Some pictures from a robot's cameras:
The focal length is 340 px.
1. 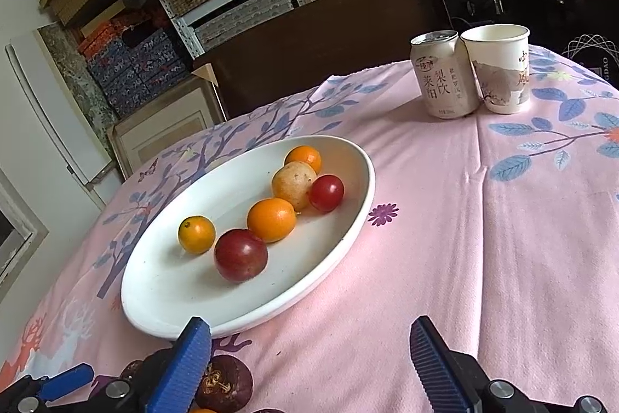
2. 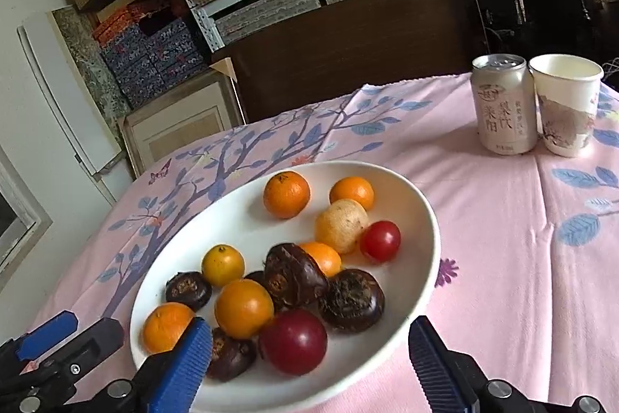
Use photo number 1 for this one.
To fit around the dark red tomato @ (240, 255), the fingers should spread 41 millimeters.
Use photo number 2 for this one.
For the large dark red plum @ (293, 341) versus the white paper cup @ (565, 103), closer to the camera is the large dark red plum.
